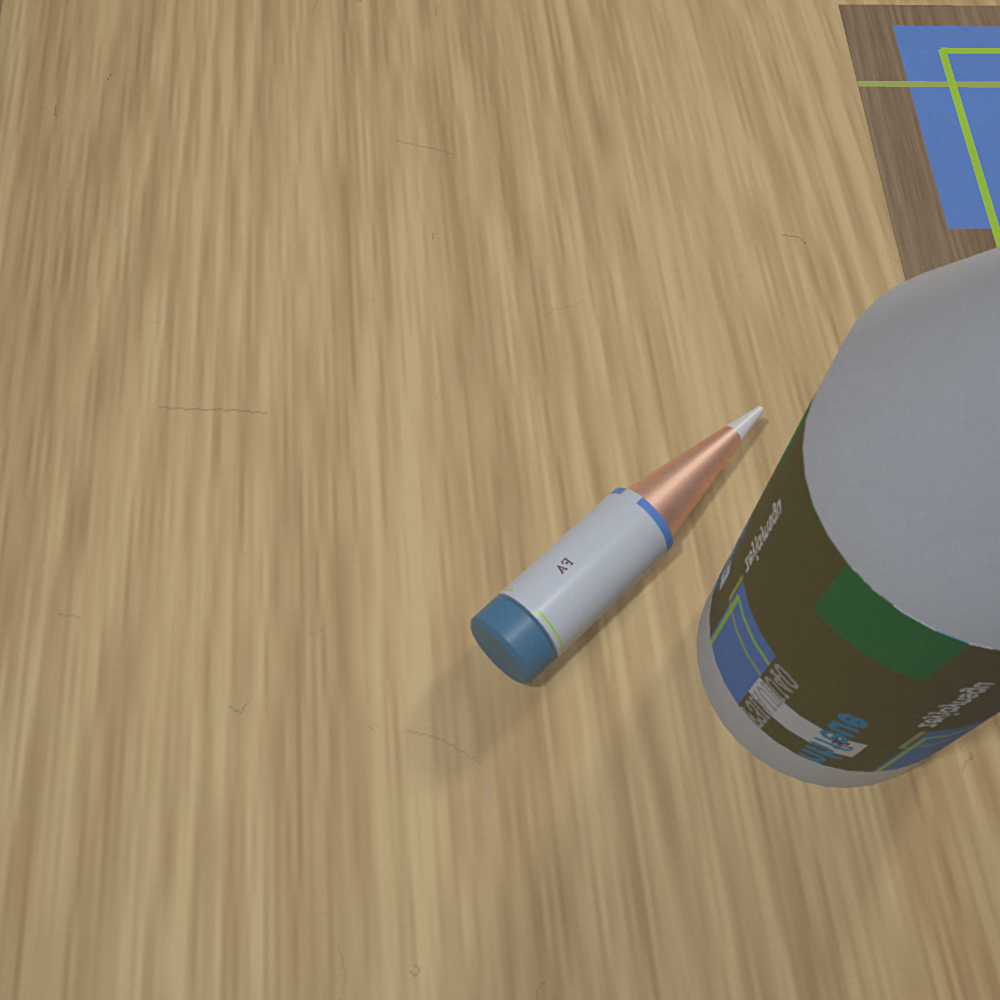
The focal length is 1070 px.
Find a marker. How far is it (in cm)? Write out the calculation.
Location: (599, 559)
Edges: (598, 504), (654, 563)
Size in pixels = sqrt((654 - 598)^2 + (563 - 504)^2) = 81 px
Actual size: about 1.8 cm
Depth = focal length * actual size / size in pixels = 1070 * 1.8 / 81 = 23.8 cm
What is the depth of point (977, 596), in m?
0.141
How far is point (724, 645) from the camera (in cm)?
21.7
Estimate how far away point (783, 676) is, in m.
0.196
